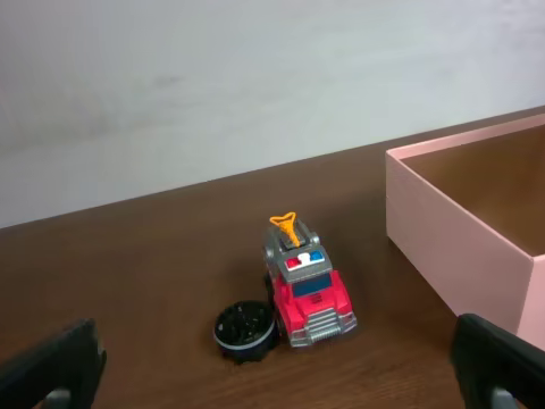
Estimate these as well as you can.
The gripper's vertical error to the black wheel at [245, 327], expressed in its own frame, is 15 cm down.
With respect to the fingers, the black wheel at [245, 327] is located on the left.
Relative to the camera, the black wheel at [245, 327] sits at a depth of 30 cm.
